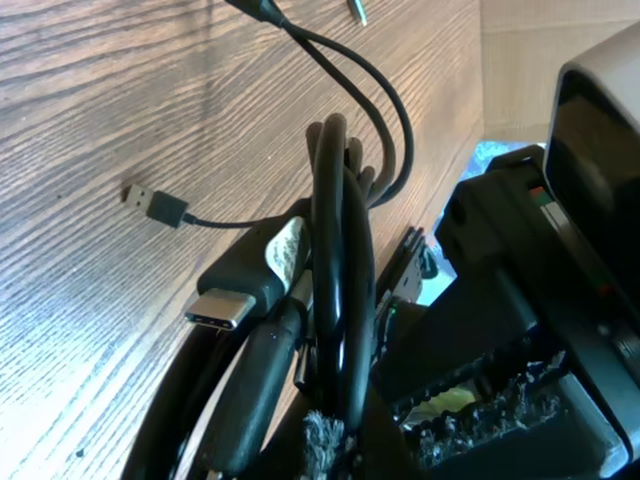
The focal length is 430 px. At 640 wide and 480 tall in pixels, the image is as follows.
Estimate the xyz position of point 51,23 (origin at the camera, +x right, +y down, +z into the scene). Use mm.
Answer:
(-117, -95, 195)

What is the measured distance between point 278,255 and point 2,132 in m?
0.167

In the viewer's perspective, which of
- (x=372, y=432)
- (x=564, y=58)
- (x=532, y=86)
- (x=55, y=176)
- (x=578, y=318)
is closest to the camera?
(x=372, y=432)

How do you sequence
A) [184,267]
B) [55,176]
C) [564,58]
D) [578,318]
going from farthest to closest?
[564,58] → [184,267] → [55,176] → [578,318]

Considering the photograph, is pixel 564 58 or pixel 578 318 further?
pixel 564 58

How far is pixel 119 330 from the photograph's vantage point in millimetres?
244

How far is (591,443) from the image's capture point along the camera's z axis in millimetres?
80

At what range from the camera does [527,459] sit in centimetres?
8.3

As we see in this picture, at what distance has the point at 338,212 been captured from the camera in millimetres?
83

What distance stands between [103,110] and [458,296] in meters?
0.200

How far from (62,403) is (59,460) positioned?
0.031 m

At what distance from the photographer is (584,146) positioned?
6.7cm

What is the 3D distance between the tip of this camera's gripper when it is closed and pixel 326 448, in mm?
28

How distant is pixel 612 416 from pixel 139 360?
0.794 feet

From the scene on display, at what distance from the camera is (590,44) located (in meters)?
0.630

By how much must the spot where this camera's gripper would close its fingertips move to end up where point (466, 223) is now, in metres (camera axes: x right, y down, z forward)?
(0.033, -0.038, 0.016)

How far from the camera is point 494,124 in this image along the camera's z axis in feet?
2.554

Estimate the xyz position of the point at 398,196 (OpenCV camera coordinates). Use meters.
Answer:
(0.098, -0.054, 0.536)

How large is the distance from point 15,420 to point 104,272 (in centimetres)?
7.6

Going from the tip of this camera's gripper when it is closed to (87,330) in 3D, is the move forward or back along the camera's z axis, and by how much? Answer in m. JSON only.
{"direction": "forward", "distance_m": 0.133}

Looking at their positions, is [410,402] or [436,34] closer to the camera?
[410,402]

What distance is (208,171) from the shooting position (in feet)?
0.921

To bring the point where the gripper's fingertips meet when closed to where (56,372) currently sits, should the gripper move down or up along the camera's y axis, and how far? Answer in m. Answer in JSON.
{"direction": "down", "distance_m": 0.031}

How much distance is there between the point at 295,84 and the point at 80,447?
0.904 ft

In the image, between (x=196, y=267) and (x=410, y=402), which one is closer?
(x=410, y=402)

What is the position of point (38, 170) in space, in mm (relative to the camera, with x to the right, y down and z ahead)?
(-125, -31, 200)

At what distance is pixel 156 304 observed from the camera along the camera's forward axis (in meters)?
0.262
